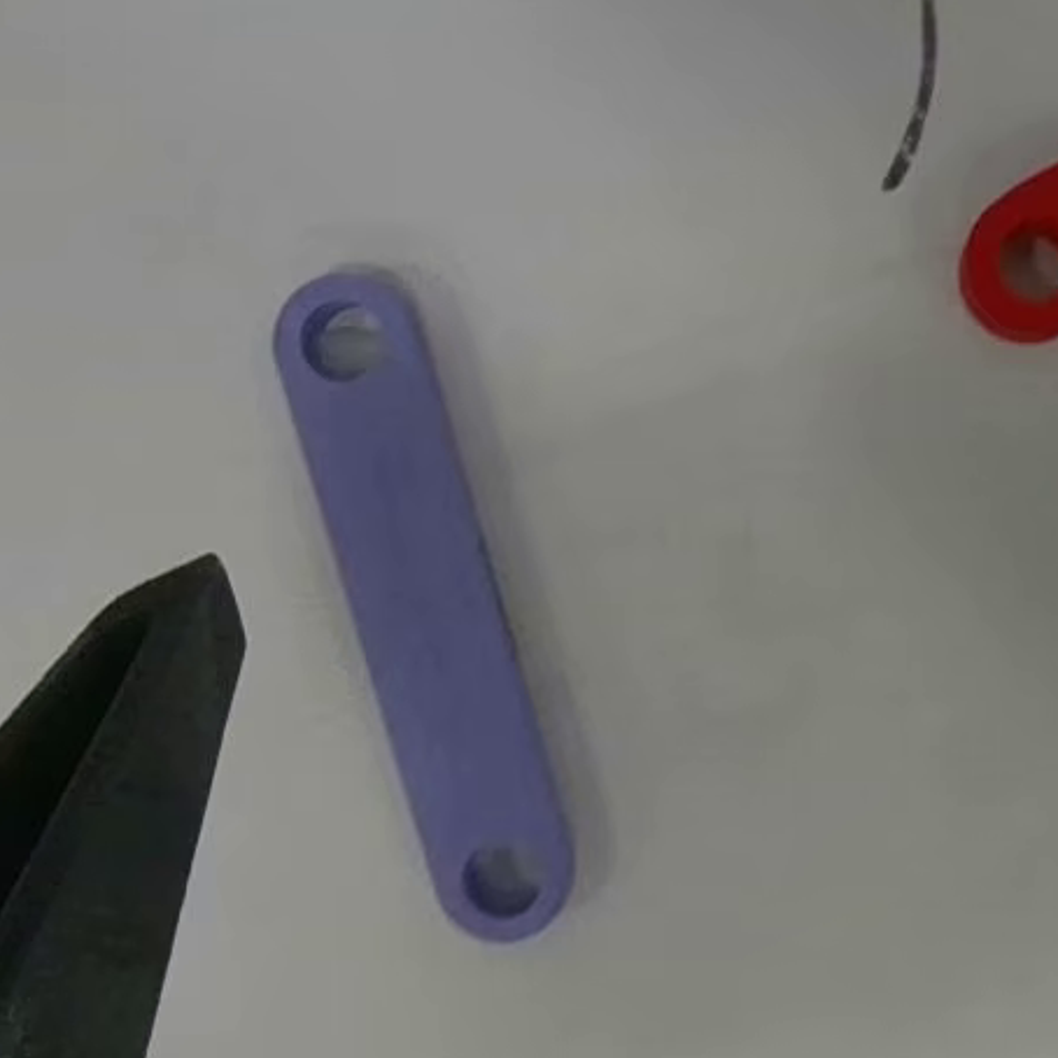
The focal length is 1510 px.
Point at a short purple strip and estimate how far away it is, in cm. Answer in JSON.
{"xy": [427, 602], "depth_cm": 19.2}
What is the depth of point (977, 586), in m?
0.195
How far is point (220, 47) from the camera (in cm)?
19.6
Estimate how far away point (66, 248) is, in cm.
19.9
